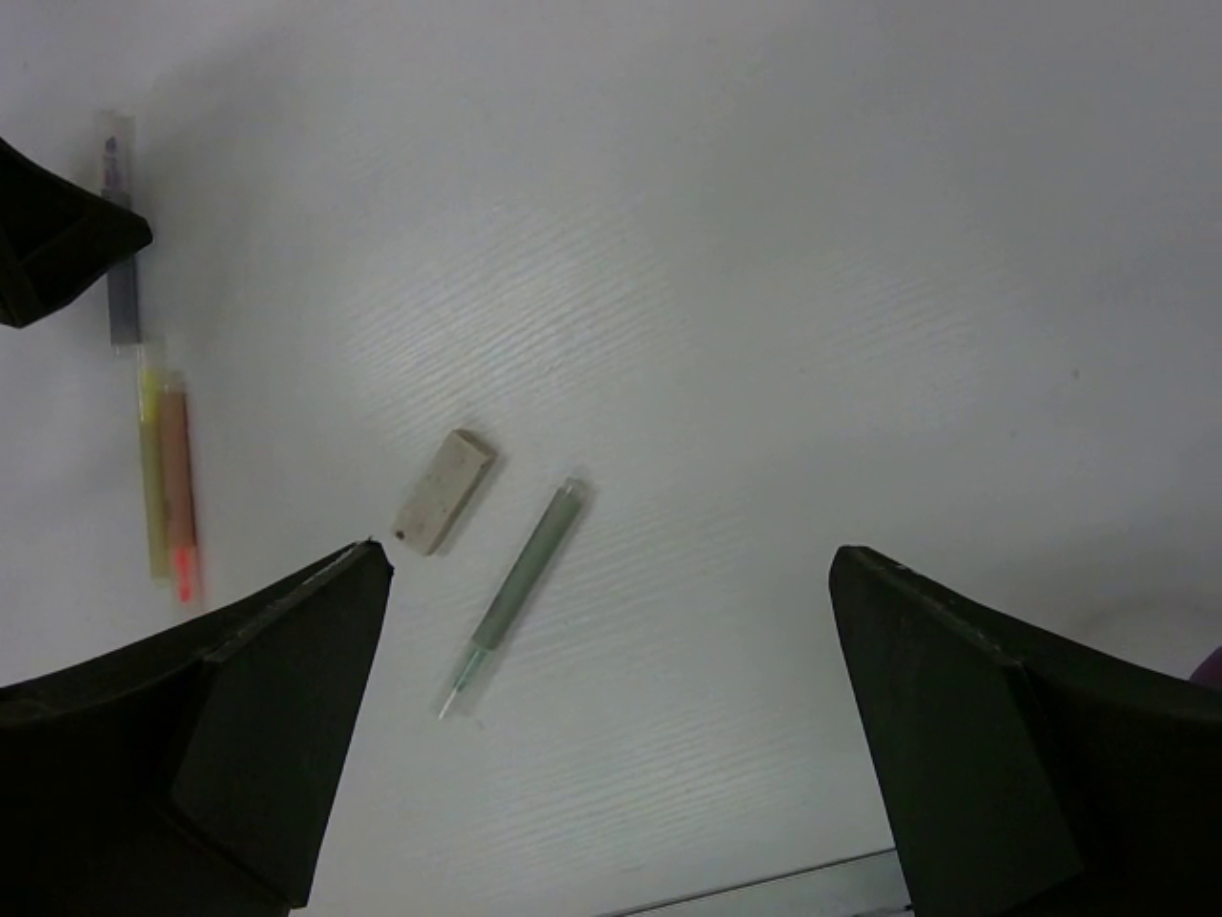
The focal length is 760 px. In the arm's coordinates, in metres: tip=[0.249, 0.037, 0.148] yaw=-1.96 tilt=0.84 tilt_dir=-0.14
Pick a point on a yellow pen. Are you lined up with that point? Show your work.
Yellow pen: at (153, 476)
Where the gripper would land if lowered straight down: (714, 491)
Gap right in the image ≈ -0.270 m
Gap up in the image ≈ 0.003 m
Image right, in the arm's axes = (cos(yaw), sin(yaw)) = (cos(-1.96), sin(-1.96)) = (-0.379, -0.925)
Image up, in the arm's axes = (-sin(yaw), cos(yaw)) = (0.925, -0.379)
Move = gap right × image right + gap up × image up = -0.270 × (-0.379, -0.925) + 0.003 × (0.925, -0.379) = (0.105, 0.249) m
Target = tip + move = (0.249, 0.037) + (0.105, 0.249) = (0.354, 0.286) m
Length of the move = √(0.105² + 0.249²) = 0.270 m
Lined up (within 0.02 m)? 0.270 ≥ 0.02, so no
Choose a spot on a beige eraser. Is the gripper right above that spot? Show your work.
Beige eraser: at (445, 491)
Where the gripper would land if lowered straight down: (714, 491)
Gap right in the image ≈ -0.110 m
Gap up in the image ≈ -0.002 m
Image right, in the arm's axes = (cos(yaw), sin(yaw)) = (cos(-1.96), sin(-1.96)) = (-0.379, -0.925)
Image up, in the arm's axes = (-sin(yaw), cos(yaw)) = (0.925, -0.379)
Move = gap right × image right + gap up × image up = -0.110 × (-0.379, -0.925) + (-0.002) × (0.925, -0.379) = (0.040, 0.103) m
Target = tip + move = (0.249, 0.037) + (0.040, 0.103) = (0.289, 0.140) m
Length of the move = √(0.040² + 0.103²) = 0.110 m
Lined up (within 0.02 m)? 0.110 ≥ 0.02, so no
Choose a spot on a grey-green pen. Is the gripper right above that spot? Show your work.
Grey-green pen: at (518, 587)
Where the gripper would land if lowered straight down: (714, 491)
Gap right in the image ≈ -0.079 m
Gap up in the image ≈ -0.041 m
Image right, in the arm's axes = (cos(yaw), sin(yaw)) = (cos(-1.96), sin(-1.96)) = (-0.379, -0.925)
Image up, in the arm's axes = (-sin(yaw), cos(yaw)) = (0.925, -0.379)
Move = gap right × image right + gap up × image up = -0.079 × (-0.379, -0.925) + (-0.041) × (0.925, -0.379) = (-0.008, 0.089) m
Target = tip + move = (0.249, 0.037) + (-0.008, 0.089) = (0.241, 0.126) m
Length of the move = √((-0.008)² + 0.089²) = 0.089 m
Lined up (within 0.02 m)? 0.089 ≥ 0.02, so no
